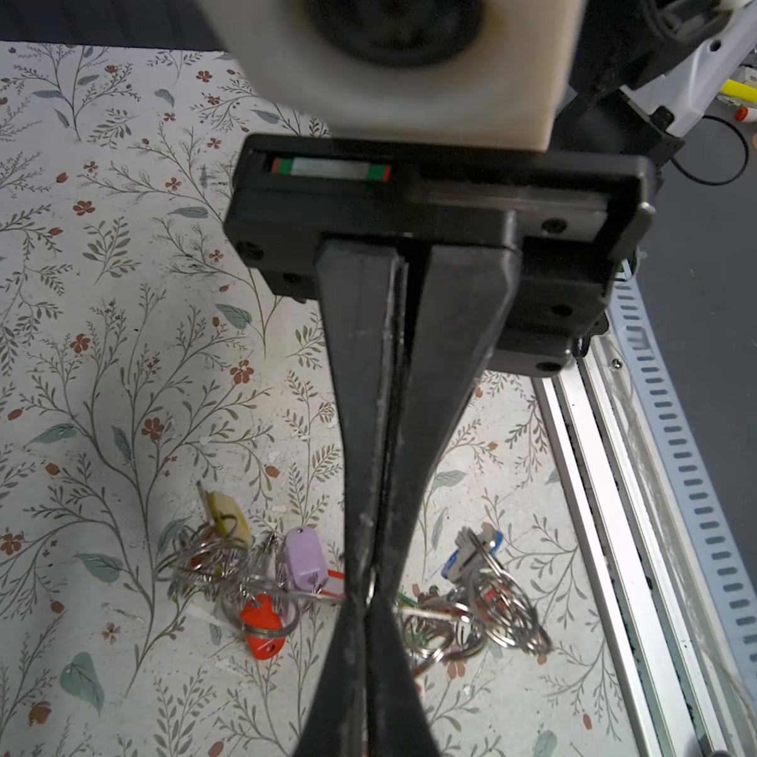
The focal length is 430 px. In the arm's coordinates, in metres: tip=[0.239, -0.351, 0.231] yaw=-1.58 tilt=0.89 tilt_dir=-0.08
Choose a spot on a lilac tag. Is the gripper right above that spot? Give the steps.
Lilac tag: at (306, 556)
Going straight down, the gripper lands at: (331, 597)
Offset right in the picture ≈ -0.018 m
Offset up in the picture ≈ 0.025 m
Picture right, in the arm's axes = (cos(yaw), sin(yaw)) = (cos(-1.58), sin(-1.58)) = (-0.009, -1.000)
Picture up, in the arm's axes = (-sin(yaw), cos(yaw)) = (1.000, -0.009)
Move = offset right × picture right + offset up × picture up = -0.018 × (-0.009, -1.000) + 0.025 × (1.000, -0.009) = (0.025, 0.018) m
Goal = tip + move = (0.239, -0.351) + (0.025, 0.018) = (0.264, -0.333) m
Distance to move = √(0.025² + 0.018²) = 0.031 m
Lined up (within 0.02 m)? 0.031 ≥ 0.02, so no
